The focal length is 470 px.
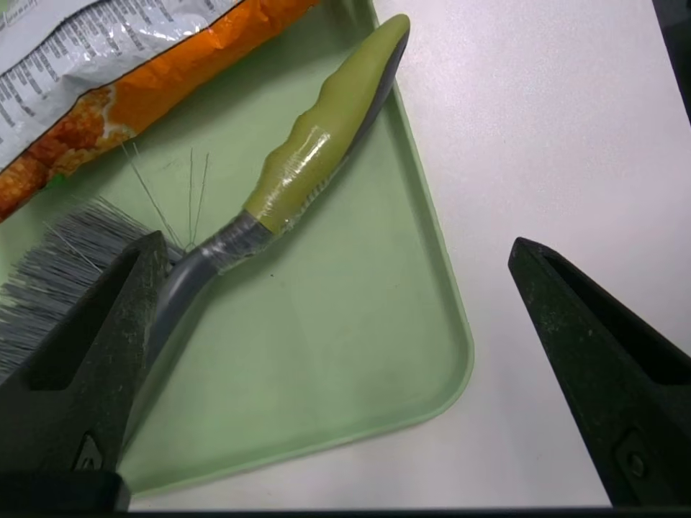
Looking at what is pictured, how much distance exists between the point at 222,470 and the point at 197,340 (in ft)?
0.220

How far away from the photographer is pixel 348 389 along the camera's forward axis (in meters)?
0.237

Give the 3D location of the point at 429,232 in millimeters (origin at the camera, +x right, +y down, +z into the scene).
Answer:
(41, -13, 238)

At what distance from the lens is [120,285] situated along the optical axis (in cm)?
9.5

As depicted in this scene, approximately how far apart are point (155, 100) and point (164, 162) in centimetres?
3.8

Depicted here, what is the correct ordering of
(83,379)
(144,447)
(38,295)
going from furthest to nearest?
(144,447), (38,295), (83,379)

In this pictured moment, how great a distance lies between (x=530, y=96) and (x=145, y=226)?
210 mm

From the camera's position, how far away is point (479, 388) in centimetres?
24.2

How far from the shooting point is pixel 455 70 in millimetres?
245

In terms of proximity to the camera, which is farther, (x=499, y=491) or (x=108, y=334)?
(x=499, y=491)

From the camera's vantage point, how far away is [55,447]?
0.200ft

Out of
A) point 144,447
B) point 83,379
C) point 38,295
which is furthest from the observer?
point 144,447

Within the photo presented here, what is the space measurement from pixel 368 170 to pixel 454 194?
46 millimetres

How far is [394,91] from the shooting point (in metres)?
0.236

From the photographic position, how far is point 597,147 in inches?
9.71

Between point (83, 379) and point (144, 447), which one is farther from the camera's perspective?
point (144, 447)

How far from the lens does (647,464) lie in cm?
7.9

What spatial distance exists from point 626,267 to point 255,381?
7.77 inches

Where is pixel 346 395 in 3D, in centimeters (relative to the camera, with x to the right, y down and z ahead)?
(0.0, 6.9, 23.7)

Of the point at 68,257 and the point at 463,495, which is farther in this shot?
the point at 463,495

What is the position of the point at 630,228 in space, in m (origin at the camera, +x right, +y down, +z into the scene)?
(0.143, -0.015, 0.246)

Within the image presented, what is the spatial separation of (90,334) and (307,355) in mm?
160

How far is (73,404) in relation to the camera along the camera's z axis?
0.220 ft
